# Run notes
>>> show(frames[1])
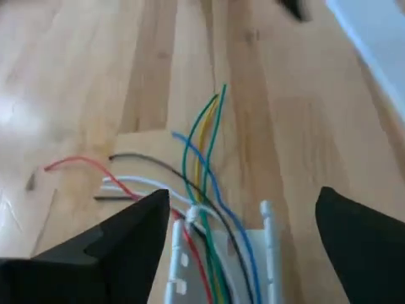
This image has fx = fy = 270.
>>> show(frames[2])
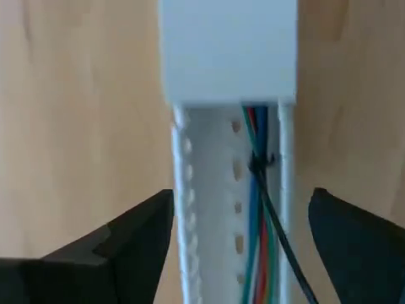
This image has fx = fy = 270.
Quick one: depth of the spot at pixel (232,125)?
0.148 metres
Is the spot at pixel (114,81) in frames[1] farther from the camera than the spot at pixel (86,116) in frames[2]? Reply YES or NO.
YES
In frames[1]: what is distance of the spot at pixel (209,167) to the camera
0.203 metres
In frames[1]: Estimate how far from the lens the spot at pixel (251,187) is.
0.187 metres
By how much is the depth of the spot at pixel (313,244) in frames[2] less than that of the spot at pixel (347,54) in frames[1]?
0.076 metres
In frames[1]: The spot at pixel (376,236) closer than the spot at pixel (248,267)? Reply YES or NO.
YES
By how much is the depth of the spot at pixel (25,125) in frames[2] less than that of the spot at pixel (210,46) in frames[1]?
0.107 metres
